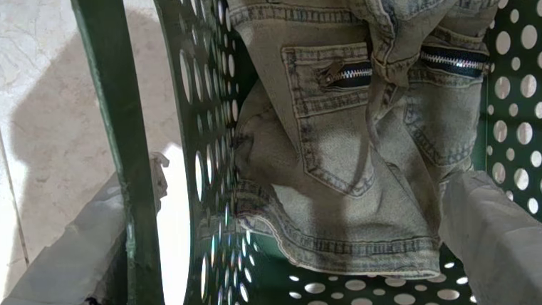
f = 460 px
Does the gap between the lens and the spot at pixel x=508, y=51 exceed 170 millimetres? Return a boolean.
True
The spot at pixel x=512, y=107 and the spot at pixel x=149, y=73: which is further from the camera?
For the spot at pixel x=512, y=107 versus the spot at pixel x=149, y=73, the deeper object is the spot at pixel x=149, y=73.
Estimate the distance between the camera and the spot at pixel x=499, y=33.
Seen from the camera, the spot at pixel x=499, y=33 lies at a depth of 375 millimetres.
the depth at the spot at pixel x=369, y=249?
In this image, the depth of the spot at pixel x=369, y=249 is roughly 356 millimetres.
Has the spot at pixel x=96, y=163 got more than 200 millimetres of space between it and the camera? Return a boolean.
True
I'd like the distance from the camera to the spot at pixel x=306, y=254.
The distance from the camera to the spot at pixel x=306, y=254 is 351 millimetres.
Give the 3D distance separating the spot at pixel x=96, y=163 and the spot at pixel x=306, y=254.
Between the spot at pixel x=96, y=163 and the spot at pixel x=306, y=254, the distance is 231 millimetres.
